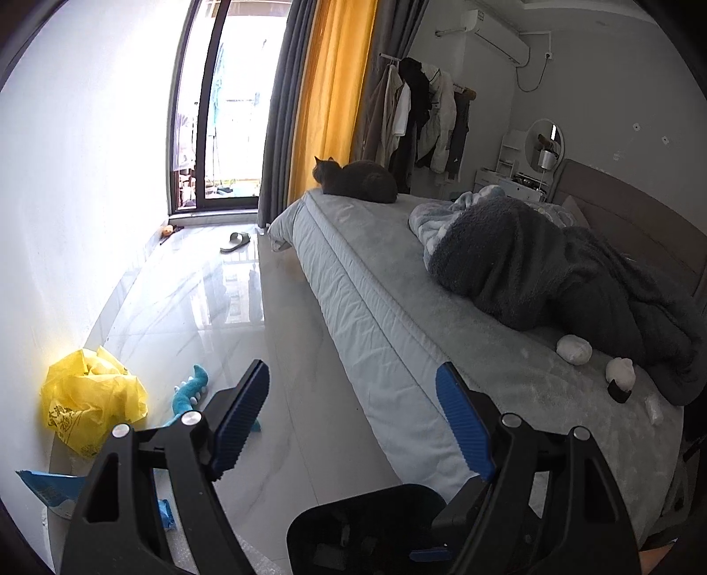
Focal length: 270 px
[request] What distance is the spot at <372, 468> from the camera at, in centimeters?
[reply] Roughly 57.1 cm.
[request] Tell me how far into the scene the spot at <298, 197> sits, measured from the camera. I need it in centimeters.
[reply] Roughly 171.5 cm.
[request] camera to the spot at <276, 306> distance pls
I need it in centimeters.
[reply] Roughly 108.9 cm.
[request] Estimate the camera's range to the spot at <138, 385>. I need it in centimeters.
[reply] Roughly 53.1 cm.
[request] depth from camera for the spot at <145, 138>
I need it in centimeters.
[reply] Roughly 102.0 cm.
